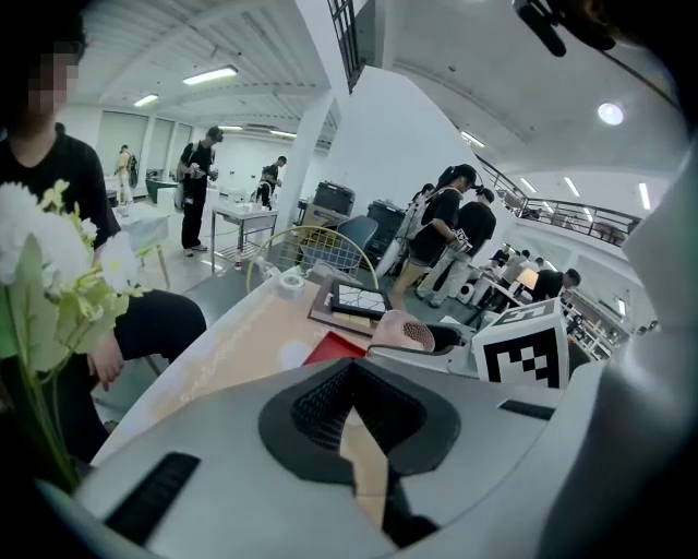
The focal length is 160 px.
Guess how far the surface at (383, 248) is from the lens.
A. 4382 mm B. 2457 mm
B
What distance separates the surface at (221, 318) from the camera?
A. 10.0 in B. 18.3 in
A
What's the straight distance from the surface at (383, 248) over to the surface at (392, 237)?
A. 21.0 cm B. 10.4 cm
A
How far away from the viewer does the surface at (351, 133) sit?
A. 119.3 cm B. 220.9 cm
B
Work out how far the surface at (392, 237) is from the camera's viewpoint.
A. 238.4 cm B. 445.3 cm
A
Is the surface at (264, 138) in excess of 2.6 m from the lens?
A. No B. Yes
B
